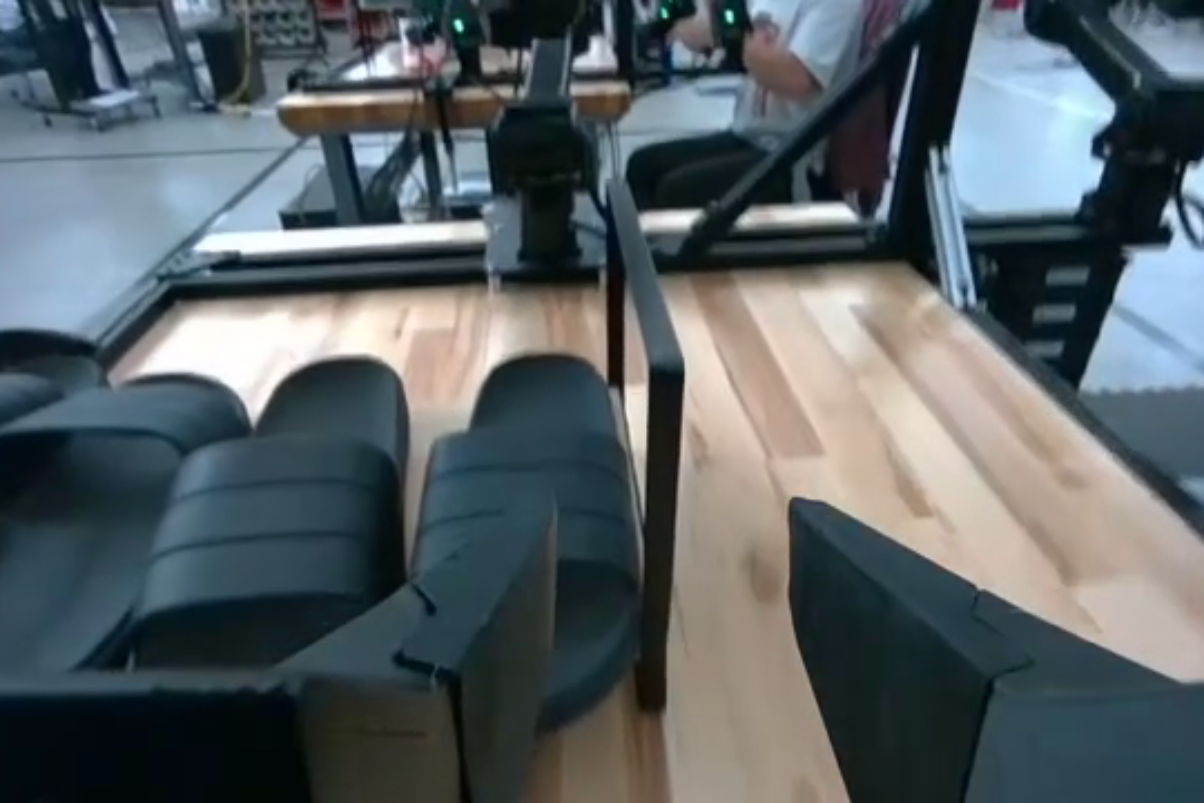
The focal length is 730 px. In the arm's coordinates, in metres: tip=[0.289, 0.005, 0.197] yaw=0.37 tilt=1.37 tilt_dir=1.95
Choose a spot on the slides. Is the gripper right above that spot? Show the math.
Slides: pixel (282, 525)
Where the gripper would land: below the picture
Gap right in the picture: about -0.148 m
Gap up in the picture: about 0.136 m
Picture right, in the arm's axes = (cos(yaw), sin(yaw)) = (cos(0.37), sin(0.37)) = (0.932, 0.362)
Picture up, in the arm's axes = (-sin(yaw), cos(yaw)) = (-0.362, 0.932)
Move = gap right * picture right + gap up * picture up = -0.148 * (0.932, 0.362) + 0.136 * (-0.362, 0.932) = (-0.187, 0.073) m
Goal = tip + move = (0.289, 0.005) + (-0.187, 0.073) = (0.102, 0.078) m
Distance to move = sqrt((-0.187)^2 + 0.073^2) = 0.201 m
Lined up (within 0.02 m)? 0.201 >= 0.02, so no
